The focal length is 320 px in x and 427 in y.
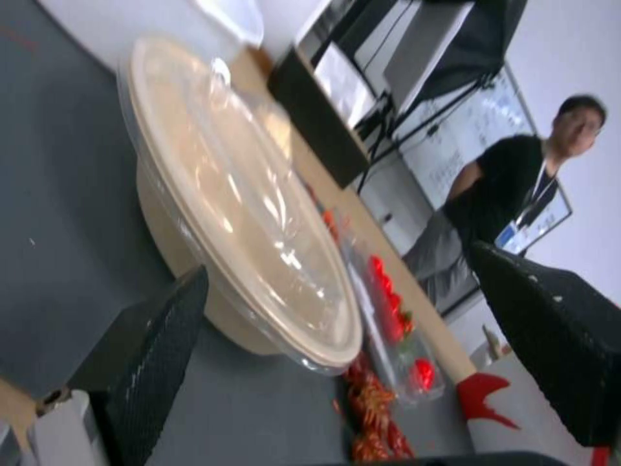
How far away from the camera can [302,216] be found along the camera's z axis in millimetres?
302

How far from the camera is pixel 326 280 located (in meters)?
0.29

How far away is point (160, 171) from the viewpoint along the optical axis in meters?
0.17

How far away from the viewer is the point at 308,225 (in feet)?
0.99

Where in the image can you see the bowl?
[246,214]
